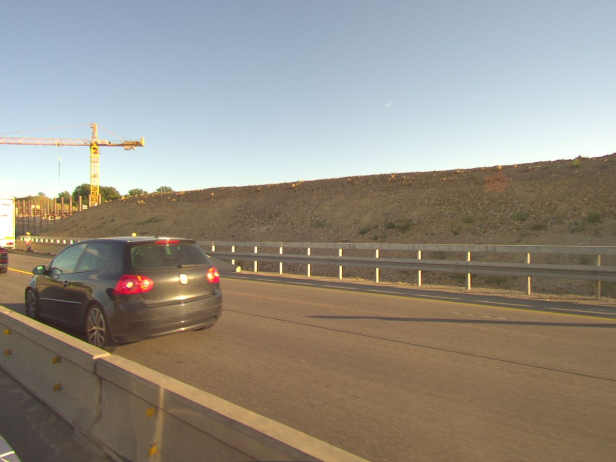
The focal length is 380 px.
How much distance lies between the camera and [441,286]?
11.3 metres

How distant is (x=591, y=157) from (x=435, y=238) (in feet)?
26.9

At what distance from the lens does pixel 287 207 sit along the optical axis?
2462 centimetres

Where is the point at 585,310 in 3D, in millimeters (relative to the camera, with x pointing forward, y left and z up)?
(7330, -4980, -1398)

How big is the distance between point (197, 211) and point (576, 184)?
23613mm

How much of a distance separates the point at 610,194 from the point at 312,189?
15.0 m

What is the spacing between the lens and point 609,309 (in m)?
7.51

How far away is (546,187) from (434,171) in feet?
20.2

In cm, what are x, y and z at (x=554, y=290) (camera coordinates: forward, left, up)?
(1119, -680, -160)

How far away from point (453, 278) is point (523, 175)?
8.13 metres

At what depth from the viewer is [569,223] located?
14.3 meters

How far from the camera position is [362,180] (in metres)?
24.1

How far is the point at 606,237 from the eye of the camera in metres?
13.1

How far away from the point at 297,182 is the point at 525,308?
69.9 ft

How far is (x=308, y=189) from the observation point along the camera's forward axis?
25628mm

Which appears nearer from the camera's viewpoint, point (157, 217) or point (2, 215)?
point (2, 215)

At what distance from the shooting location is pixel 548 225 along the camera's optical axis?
14717 millimetres

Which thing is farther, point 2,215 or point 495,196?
point 2,215

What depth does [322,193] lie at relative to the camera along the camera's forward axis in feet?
79.3

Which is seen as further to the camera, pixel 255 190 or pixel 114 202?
pixel 114 202

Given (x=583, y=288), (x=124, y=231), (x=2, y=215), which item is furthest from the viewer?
(x=124, y=231)

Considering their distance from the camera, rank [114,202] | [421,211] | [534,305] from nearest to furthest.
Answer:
[534,305]
[421,211]
[114,202]

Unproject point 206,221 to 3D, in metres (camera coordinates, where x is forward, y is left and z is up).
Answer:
(27.18, 7.27, 0.66)
